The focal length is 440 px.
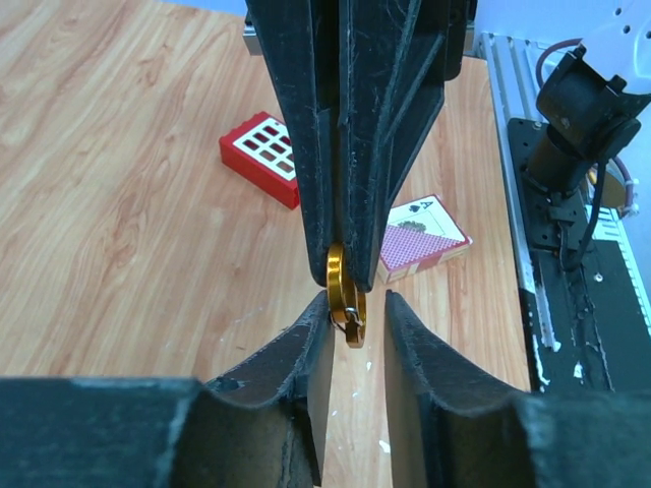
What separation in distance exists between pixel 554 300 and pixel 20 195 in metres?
0.508

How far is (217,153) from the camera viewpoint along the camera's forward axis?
47.6 cm

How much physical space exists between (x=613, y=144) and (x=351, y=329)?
398mm

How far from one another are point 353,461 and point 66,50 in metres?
0.563

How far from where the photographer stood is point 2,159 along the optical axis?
0.449 meters

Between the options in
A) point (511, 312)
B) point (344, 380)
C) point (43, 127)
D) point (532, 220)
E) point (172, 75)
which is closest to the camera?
point (344, 380)

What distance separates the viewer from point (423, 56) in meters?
0.128

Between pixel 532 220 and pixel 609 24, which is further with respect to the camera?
pixel 532 220

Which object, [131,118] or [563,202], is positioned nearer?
[563,202]

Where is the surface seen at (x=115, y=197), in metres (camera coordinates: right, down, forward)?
(-0.197, -0.044, 0.433)

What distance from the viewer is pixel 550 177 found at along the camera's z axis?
1.502 ft

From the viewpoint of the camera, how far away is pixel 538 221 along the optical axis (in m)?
0.449

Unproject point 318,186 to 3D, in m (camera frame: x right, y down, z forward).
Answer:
(-0.001, -0.014, 0.112)

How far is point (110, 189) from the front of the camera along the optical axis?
43.7 centimetres

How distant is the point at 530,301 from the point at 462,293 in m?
0.068

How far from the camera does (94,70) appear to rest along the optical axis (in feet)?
1.757

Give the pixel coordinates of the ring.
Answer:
(337, 285)

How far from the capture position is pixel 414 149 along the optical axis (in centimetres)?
14.2
